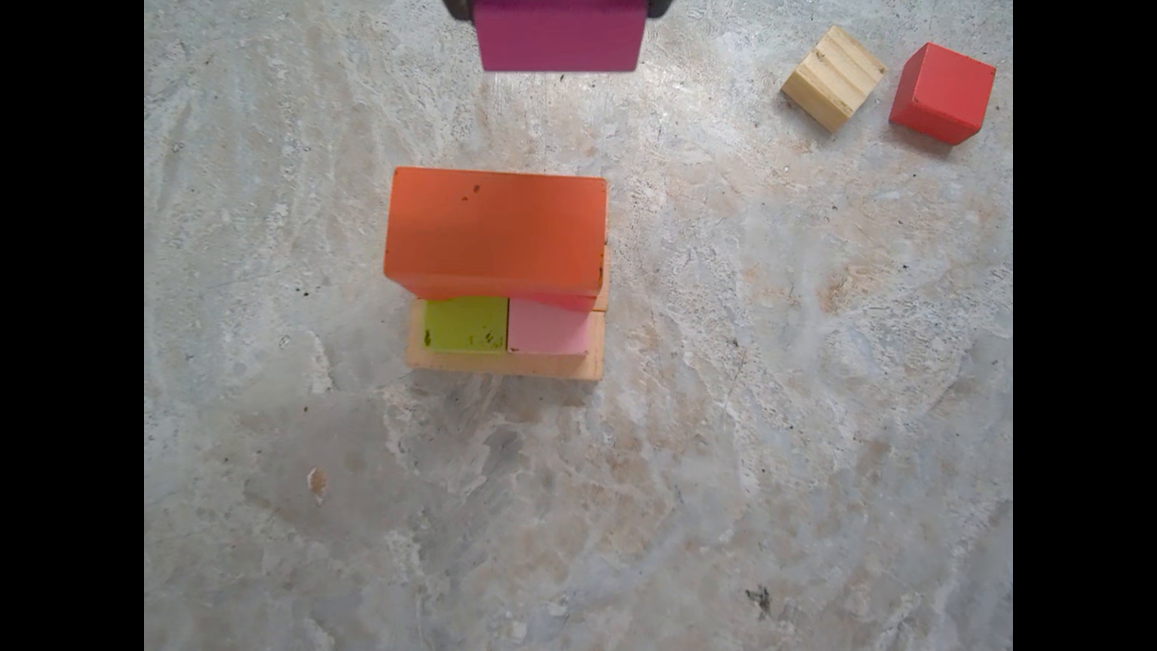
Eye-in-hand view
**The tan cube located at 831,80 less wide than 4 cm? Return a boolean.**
true

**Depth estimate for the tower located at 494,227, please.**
13.9 cm or so.

